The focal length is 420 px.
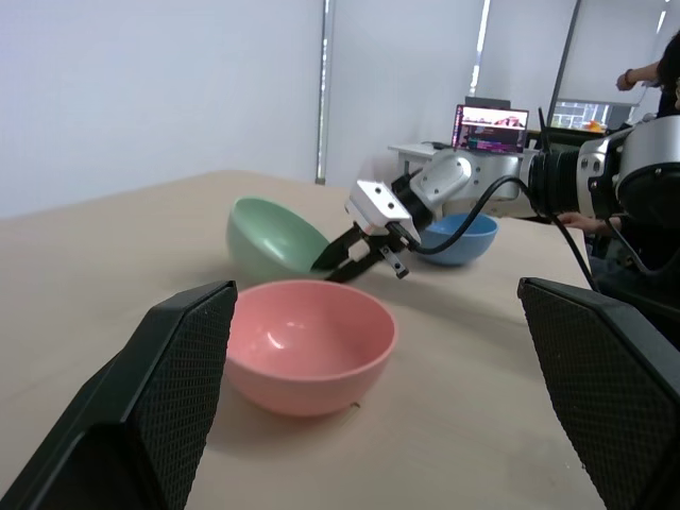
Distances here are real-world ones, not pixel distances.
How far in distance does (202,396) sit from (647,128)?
0.367 m

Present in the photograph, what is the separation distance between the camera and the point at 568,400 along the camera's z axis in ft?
0.263

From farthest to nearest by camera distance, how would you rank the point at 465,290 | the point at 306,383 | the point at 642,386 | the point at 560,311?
the point at 465,290 → the point at 306,383 → the point at 560,311 → the point at 642,386

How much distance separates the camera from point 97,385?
0.061 meters

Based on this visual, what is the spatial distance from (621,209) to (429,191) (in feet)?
0.517

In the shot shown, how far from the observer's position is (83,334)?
1.143 ft

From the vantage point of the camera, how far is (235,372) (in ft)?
0.820

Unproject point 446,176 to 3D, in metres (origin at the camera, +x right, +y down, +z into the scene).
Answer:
(0.100, -0.075, 0.392)

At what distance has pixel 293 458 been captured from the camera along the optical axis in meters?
0.249

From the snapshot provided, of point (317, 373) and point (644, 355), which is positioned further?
point (317, 373)

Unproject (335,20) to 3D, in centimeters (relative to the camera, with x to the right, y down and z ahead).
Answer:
(-1.3, -70.6, 123.9)

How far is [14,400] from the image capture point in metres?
0.278

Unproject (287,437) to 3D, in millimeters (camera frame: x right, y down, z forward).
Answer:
(-33, 114, 263)

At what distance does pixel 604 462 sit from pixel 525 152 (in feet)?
1.200

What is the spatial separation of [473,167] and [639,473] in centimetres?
35.6

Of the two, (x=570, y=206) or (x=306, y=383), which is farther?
(x=570, y=206)

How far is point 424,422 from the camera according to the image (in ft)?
0.936

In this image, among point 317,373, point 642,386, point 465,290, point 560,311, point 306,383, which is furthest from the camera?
point 465,290

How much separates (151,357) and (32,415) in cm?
27.9

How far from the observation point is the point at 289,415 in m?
0.279

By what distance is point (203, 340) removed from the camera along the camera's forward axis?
80 mm

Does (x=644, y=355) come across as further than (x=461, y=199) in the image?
No

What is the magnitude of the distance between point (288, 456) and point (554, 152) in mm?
332
